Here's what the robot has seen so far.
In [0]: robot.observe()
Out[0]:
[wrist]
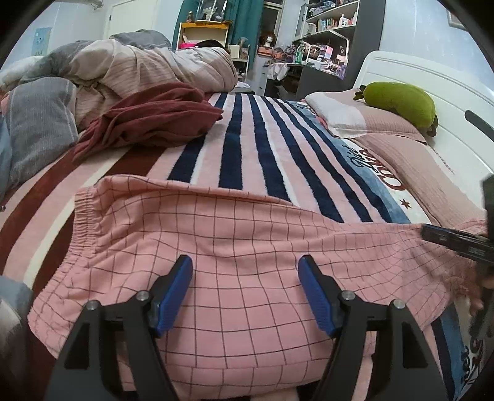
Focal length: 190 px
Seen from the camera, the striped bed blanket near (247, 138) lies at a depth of 39.5 cm.
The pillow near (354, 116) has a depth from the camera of 54.8 cm.
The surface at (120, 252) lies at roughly 11.0 cm from the camera.
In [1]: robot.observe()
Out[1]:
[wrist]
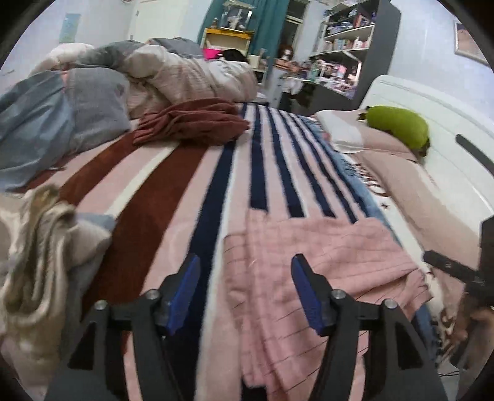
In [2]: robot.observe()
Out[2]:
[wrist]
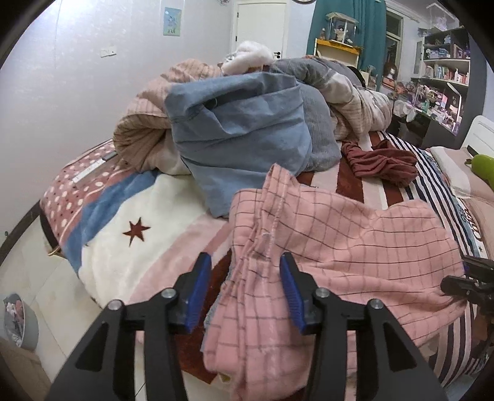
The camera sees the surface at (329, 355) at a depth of 4.2 cm.
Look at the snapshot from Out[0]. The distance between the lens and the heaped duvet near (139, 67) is 34.7 cm.
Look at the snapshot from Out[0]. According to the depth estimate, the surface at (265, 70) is 208.7 cm from the camera.
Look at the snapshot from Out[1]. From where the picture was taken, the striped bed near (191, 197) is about 27.7 cm away.
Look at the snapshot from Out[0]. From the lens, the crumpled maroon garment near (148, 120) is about 24.2 cm away.
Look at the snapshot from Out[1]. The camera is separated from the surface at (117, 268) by 15.7 cm.
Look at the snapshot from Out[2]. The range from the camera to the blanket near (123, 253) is 23.0 cm.
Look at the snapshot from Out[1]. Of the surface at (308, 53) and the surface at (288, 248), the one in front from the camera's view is the surface at (288, 248).
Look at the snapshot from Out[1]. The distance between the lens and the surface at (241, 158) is 42.4 cm.
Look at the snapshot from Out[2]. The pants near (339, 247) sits 14.9 cm from the camera.
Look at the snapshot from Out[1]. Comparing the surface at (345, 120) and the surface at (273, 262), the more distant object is the surface at (345, 120).
